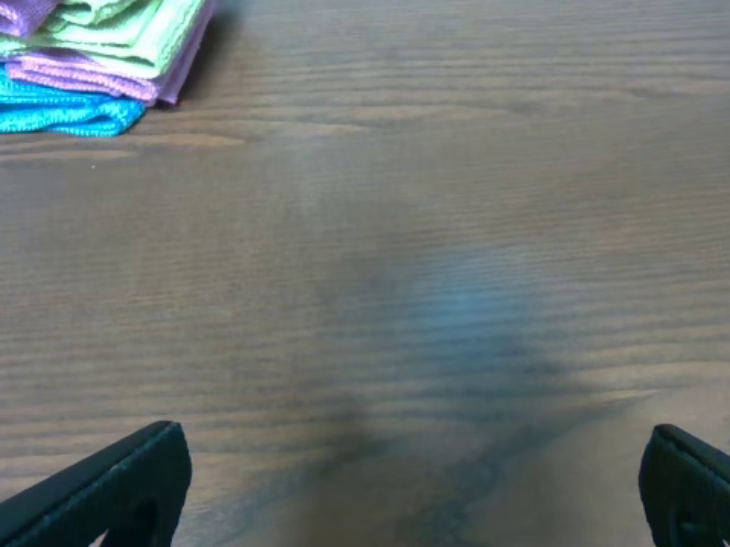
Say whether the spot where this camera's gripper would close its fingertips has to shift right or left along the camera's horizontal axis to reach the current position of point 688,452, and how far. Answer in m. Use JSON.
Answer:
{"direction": "right", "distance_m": 0.045}

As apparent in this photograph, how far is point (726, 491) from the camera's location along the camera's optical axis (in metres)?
0.07

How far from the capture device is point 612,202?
0.25 m

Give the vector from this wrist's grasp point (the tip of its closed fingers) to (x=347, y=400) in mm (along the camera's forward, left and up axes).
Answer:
(105, 15, -17)

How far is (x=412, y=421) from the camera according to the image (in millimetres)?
192

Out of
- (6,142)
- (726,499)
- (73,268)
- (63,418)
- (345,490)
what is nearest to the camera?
(726,499)

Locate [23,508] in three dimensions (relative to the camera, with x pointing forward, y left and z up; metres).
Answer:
(0.065, 0.042, -0.029)

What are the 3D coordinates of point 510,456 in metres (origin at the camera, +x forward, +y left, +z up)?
(0.181, -0.055, -0.069)

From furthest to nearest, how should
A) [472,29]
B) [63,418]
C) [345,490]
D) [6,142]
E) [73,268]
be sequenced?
[472,29] → [6,142] → [73,268] → [63,418] → [345,490]

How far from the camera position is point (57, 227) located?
0.27 meters

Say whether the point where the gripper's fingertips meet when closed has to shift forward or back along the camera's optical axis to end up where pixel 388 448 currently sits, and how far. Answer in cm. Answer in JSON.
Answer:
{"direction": "forward", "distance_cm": 9.3}

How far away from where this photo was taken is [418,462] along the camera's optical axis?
0.18m

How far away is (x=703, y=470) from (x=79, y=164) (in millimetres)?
319

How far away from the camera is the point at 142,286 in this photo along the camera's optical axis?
9.44 inches

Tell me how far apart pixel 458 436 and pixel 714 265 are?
150mm

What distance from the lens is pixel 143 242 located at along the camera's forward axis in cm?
25.5

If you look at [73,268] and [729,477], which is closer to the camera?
[729,477]

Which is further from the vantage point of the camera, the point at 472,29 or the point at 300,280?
the point at 472,29

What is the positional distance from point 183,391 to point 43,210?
140 mm

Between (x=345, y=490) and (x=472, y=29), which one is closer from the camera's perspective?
(x=345, y=490)

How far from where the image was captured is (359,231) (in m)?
0.25

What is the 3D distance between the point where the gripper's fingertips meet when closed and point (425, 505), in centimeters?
9.5

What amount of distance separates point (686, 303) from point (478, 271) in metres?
0.10

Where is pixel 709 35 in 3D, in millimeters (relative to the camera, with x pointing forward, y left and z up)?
(325, -243, 169)

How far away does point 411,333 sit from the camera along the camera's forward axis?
21.4cm

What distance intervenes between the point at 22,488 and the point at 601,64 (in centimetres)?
37.7

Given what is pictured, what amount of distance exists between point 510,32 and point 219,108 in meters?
0.20
